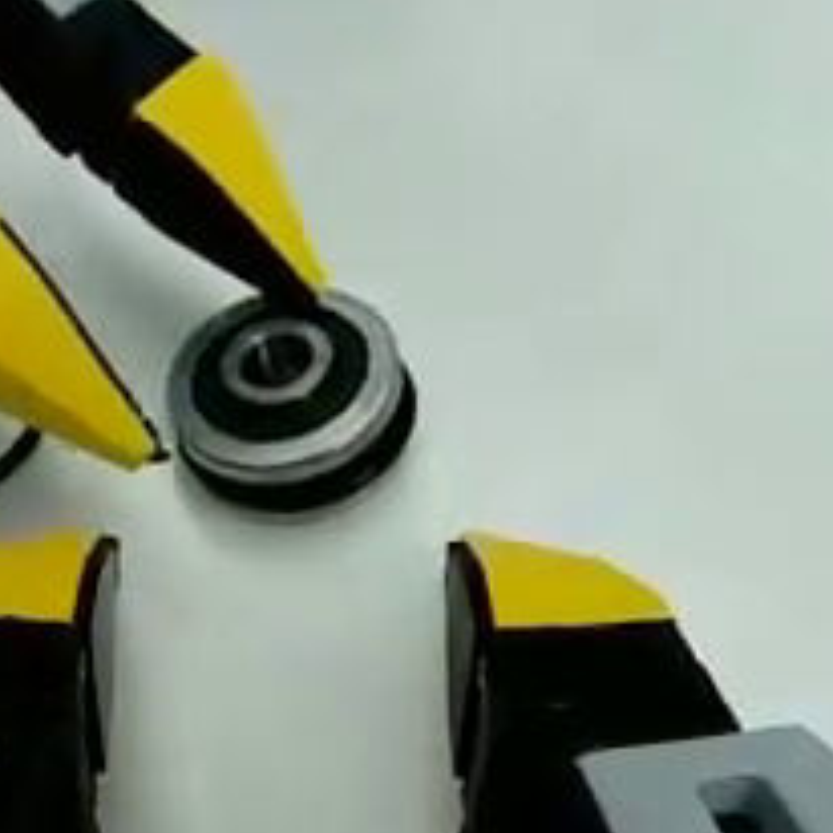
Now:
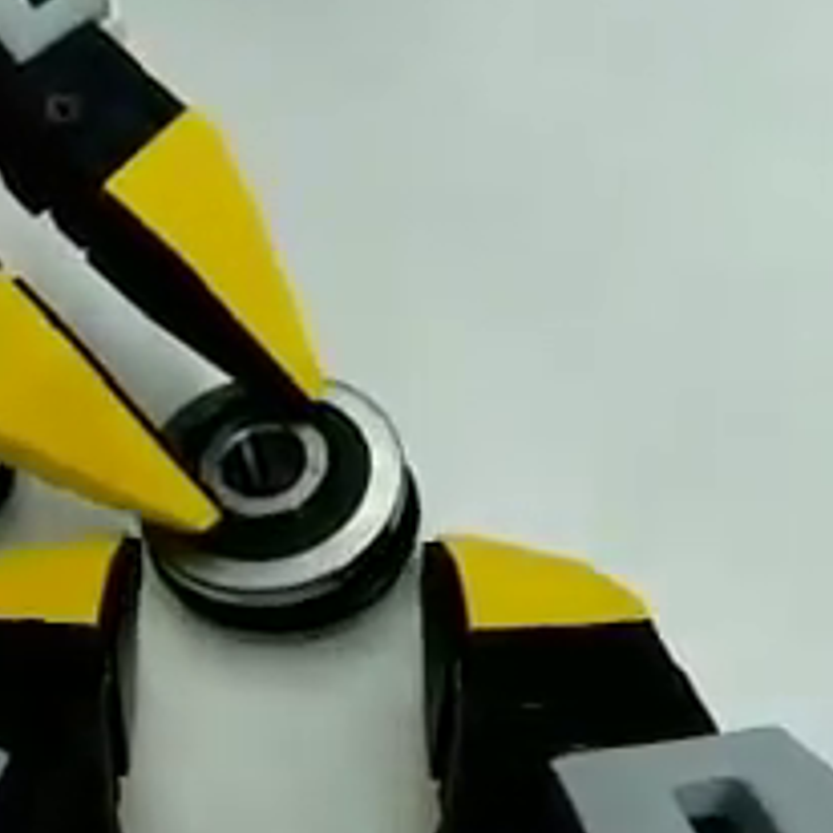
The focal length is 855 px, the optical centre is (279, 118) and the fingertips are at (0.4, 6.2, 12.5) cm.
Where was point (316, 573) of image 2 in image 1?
[322, 449]
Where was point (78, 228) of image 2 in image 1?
[105, 163]
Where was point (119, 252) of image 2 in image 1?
[137, 187]
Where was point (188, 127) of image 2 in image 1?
[202, 67]
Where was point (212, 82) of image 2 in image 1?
[218, 57]
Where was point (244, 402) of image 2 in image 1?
[251, 314]
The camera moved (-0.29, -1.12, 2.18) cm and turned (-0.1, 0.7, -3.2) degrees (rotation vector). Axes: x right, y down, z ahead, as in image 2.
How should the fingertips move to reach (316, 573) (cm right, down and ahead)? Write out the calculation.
In image 1: (322, 449)
Lens distortion: too large to triangulate
Estimated depth ≈ 10.6 cm
Right of the camera ≈ 0.5 cm
Down from the camera ≈ 6.3 cm
From the fingertips = (right, down, depth) - fingertips = (0.5, 6.3, 10.6) - (0.4, 6.2, 12.5) = (0.1, 0.1, -1.9) cm
Between the fingers? yes
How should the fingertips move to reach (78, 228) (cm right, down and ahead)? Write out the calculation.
In image 1: (105, 163)
Lens distortion: small
Corrected for the turn = (105, 163) rotated by (0.1, -0.7, 3.2) degrees = (92, 152)
Shift in y = 152 - 228 = -76 px
Pixels from centre = 152 - 118 = 34 px
Depth = (focal length · move down - pixels from centre · move ahead) / shift = (855 · (-1.12) - 34 · 2.18) / (-76) = (-957.6 - 74.12) / (-76) = -1031.72 / (-76) = 13.6 cm
Right of the camera = (x - centre x) · depth / focal length = (78 - 279) · 13.6 / 855 = -3.2 cm
Down from the camera = (y - centre y) · depth / focal length = (228 - 118) · 13.6 / 855 = 1.7 cm
From the fingertips = (right, down, depth) - fingertips = (-3.2, 1.7, 13.6) - (0.4, 6.2, 12.5) = (-3.6, -4.5, 1.1) cm
Between the fingers? no
